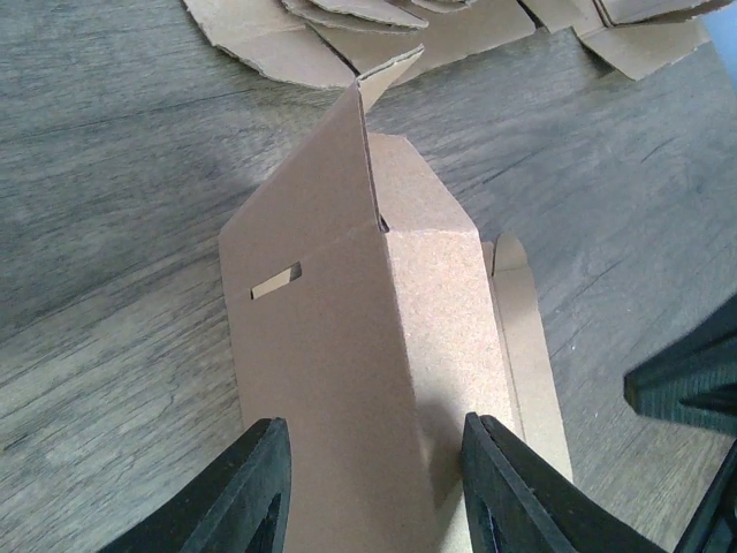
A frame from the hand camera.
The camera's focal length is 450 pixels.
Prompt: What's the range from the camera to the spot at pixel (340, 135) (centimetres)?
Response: 10.9cm from the camera.

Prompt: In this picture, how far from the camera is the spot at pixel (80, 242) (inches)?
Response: Estimated at 7.2in.

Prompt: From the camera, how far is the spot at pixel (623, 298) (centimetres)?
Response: I'd say 34.7cm.

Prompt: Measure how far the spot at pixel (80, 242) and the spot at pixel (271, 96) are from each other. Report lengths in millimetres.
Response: About 117mm apart.

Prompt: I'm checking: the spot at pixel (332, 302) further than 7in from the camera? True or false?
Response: false

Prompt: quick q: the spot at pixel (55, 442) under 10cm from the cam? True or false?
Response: false

